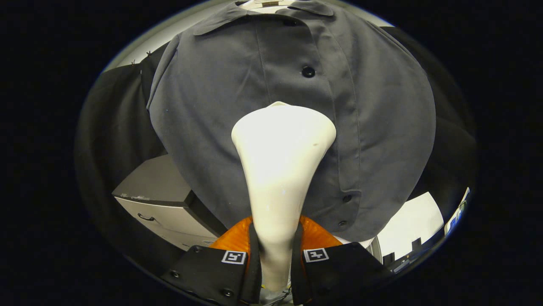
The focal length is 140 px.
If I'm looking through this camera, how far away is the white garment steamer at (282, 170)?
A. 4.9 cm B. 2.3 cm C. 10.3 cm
C
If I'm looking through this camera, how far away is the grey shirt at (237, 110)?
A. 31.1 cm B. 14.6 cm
B
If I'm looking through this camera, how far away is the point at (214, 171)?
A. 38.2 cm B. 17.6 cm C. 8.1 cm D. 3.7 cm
B
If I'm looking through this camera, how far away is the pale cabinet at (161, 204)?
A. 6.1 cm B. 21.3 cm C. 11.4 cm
B
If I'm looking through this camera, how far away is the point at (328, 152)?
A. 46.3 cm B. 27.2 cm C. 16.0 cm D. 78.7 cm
C
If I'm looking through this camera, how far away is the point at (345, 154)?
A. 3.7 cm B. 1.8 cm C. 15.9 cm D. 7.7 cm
C
